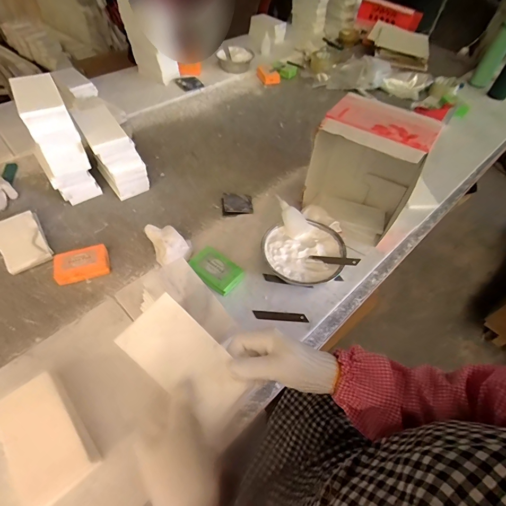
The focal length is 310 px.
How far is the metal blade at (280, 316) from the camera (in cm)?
57.2
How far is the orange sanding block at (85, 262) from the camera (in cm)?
61.1
